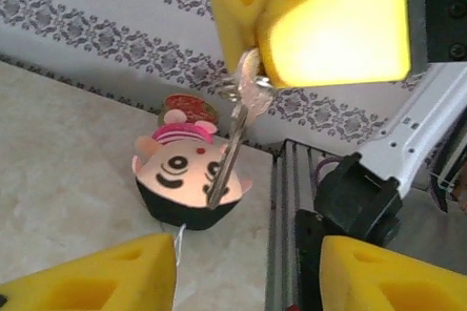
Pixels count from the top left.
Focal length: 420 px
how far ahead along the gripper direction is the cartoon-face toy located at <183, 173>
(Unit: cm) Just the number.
30.1
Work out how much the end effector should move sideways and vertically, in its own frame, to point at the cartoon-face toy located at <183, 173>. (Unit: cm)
left by 6.9, then down by 19.3
